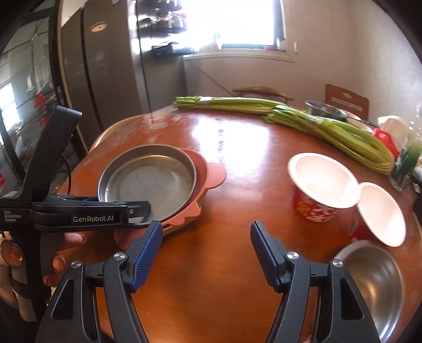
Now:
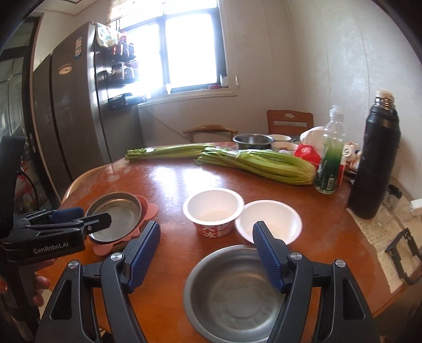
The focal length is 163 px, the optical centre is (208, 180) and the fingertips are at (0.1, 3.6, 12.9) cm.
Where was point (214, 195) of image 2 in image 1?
[317, 165]
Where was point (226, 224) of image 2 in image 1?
[345, 209]
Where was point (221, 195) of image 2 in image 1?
[326, 167]
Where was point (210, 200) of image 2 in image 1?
[310, 170]
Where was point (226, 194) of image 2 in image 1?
[334, 166]
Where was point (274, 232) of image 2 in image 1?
[375, 227]
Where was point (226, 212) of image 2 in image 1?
[326, 190]
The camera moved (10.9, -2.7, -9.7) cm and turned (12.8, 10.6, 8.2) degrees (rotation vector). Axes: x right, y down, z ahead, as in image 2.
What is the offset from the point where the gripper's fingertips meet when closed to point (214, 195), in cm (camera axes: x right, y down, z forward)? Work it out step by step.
Match in image 1: (317, 165)
Lens distortion: too large to triangulate
Depth: about 33.3 cm
Right of the camera = (x - centre x) * depth / focal length = (214 - 208) * 33.3 / 163 = 1.2 cm
Down from the camera = (y - centre y) * depth / focal length = (195 - 180) * 33.3 / 163 = 3.1 cm
From the fingertips = (right, down, depth) - fingertips = (1.2, 3.1, 33.3) - (0.1, 3.6, 12.9) = (1.1, -0.5, 20.4) cm
Would the fingertips close on that exact spot? no
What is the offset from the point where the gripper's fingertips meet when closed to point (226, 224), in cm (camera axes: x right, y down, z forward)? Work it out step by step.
Match in image 1: (345, 209)
Lens distortion: too large to triangulate
Depth: about 26.1 cm
Right of the camera: about 3.0 cm
Down from the camera: about 7.3 cm
From the fingertips = (right, down, depth) - fingertips = (3.0, 7.3, 26.1) - (0.1, 3.6, 12.9) = (2.9, 3.7, 13.2) cm
Would the fingertips close on that exact spot? no
